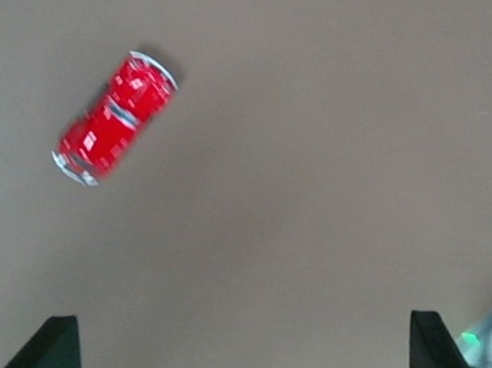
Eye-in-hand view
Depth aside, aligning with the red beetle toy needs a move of 4.6 inches to the left and 1.3 inches up.
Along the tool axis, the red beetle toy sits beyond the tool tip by 10.3 inches.
